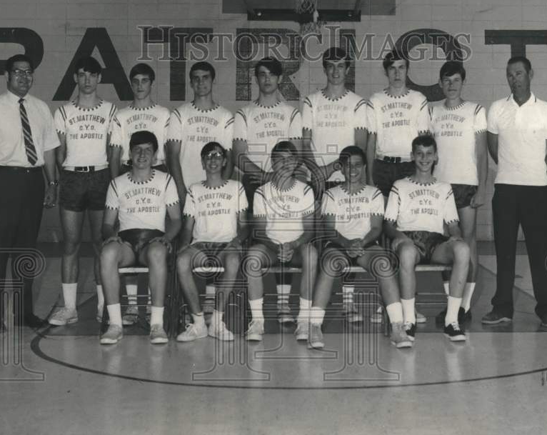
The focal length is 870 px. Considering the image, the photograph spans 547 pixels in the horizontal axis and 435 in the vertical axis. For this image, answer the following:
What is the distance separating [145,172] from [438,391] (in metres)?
2.27

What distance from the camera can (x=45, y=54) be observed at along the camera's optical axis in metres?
9.77

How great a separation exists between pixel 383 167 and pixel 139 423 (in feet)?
8.73

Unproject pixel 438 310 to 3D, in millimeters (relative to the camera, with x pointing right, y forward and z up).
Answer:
(1175, 6237, -663)

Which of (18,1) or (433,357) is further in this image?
(18,1)

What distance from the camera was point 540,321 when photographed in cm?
570

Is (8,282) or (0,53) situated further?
(0,53)

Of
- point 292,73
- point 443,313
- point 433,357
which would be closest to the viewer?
point 433,357

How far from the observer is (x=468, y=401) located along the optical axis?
4.01m

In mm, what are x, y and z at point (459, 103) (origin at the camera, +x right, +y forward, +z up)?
(1208, 5638, 742)

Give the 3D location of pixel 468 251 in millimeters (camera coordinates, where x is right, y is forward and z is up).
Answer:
(1143, 5116, -201)

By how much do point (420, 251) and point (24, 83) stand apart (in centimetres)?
269

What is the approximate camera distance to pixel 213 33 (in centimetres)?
972

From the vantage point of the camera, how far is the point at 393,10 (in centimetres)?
974

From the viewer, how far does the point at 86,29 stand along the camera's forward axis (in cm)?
976

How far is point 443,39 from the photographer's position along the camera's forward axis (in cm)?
975

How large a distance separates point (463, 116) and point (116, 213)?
7.51 ft

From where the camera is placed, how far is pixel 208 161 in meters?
5.25

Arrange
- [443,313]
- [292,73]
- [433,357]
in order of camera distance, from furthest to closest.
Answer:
[292,73] > [443,313] > [433,357]

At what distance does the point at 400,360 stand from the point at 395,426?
1126 mm

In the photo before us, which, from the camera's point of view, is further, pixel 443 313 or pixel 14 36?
pixel 14 36

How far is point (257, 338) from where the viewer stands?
5200 millimetres

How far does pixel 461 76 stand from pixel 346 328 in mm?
1771
